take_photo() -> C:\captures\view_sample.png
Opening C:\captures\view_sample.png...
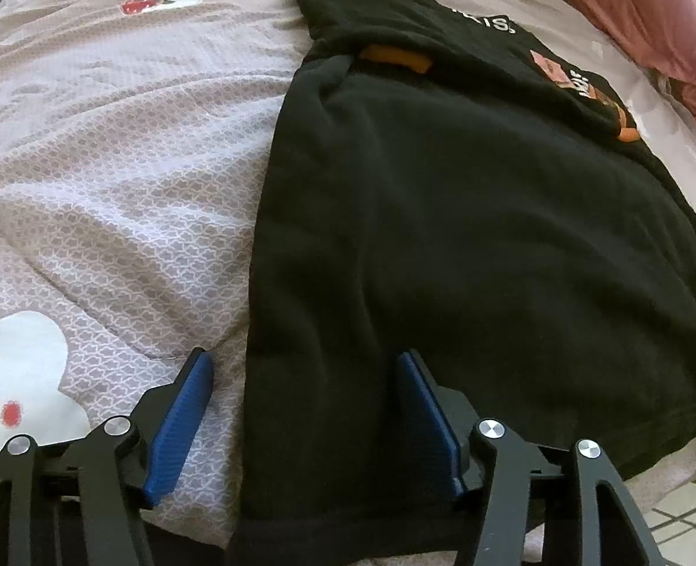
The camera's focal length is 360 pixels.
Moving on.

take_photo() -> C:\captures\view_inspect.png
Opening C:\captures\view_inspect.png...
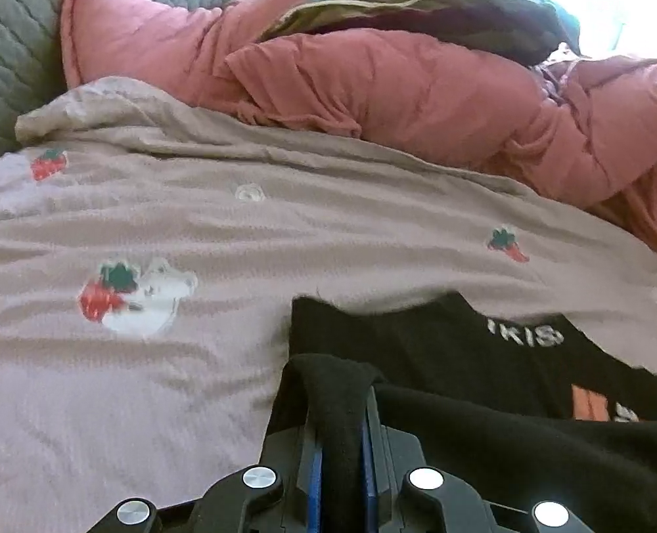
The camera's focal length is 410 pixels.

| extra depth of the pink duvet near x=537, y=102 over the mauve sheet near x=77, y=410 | 30.5 centimetres |
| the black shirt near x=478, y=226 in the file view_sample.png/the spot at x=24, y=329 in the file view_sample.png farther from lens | The black shirt near x=478, y=226 in the file view_sample.png |
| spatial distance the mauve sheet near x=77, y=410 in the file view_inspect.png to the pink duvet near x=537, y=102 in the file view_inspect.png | 65.7 centimetres |
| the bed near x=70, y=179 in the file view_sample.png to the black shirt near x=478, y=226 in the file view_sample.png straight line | 17.5 centimetres |
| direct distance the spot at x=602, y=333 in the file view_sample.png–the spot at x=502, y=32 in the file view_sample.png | 36.0 centimetres |
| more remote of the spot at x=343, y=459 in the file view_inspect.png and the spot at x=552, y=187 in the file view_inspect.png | The spot at x=552, y=187 in the file view_inspect.png |
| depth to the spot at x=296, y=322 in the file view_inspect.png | 29.1 centimetres |
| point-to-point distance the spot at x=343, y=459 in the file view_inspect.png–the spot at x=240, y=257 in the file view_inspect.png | 28.0 centimetres |
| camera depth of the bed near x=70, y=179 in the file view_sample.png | 11.5 centimetres |
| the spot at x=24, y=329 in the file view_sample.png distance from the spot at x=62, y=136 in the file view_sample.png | 9.5 centimetres |
